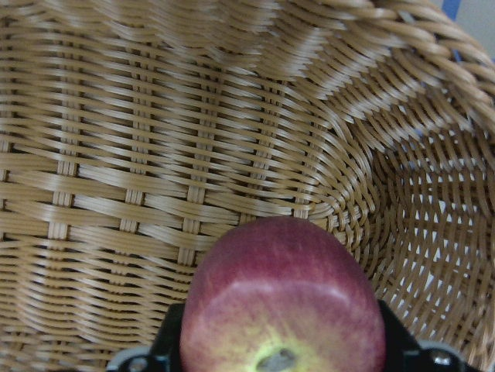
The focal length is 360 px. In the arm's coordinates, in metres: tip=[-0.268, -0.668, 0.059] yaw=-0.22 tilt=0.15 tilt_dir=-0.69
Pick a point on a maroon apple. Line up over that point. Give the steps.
Maroon apple: pixel (281, 300)
Going straight down, the gripper lands at: (257, 268)
Error right in the image ~ -0.007 m (measured in the arm's xy plane; from this camera angle, the point appears right of the landing spot)
Error up in the image ~ 0.030 m (measured in the arm's xy plane; from this camera angle, the point appears below the landing spot)
Image right, in the arm's axes = (cos(yaw), sin(yaw)) = (cos(-0.22), sin(-0.22)) = (0.976, -0.218)
Image up, in the arm's axes = (-sin(yaw), cos(yaw)) = (0.218, 0.976)
Move = error right * image right + error up * image up = -0.007 * (0.976, -0.218) + 0.030 * (0.218, 0.976) = (0.000, 0.031) m
Target = tip + move = (-0.268, -0.668) + (0.000, 0.031) = (-0.268, -0.637) m
Distance to move = sqrt(0.000**2 + 0.031**2) = 0.031 m
Lined up before moving (within 0.02 m)? 0.031 >= 0.02, so no
